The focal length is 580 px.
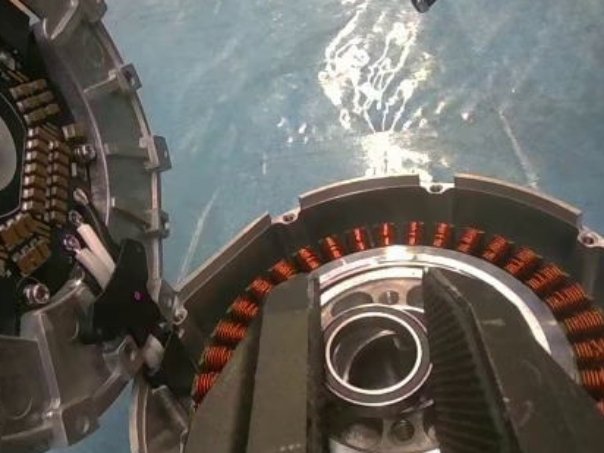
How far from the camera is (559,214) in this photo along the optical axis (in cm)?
11.7

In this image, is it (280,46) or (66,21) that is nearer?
(66,21)

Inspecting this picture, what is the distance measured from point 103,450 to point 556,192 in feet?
0.46

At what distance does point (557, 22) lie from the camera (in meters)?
0.26

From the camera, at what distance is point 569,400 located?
6.3cm

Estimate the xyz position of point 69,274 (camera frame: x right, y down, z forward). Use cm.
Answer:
(-4.1, 0.9, 10.2)

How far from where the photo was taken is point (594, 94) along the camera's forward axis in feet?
0.68

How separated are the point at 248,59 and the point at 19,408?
0.24 m

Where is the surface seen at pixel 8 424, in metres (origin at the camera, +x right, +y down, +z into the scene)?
(-0.041, 0.028, 0.080)

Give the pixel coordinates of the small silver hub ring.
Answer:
[373,354]

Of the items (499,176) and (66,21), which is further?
(499,176)

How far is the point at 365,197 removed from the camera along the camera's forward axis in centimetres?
13.1

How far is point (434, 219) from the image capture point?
0.13 m

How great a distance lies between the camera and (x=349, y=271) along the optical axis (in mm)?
120

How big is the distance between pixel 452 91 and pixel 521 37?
54mm

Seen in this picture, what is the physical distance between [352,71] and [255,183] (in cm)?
8.6

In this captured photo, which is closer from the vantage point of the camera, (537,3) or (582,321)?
(582,321)

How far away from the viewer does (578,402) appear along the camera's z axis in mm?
63
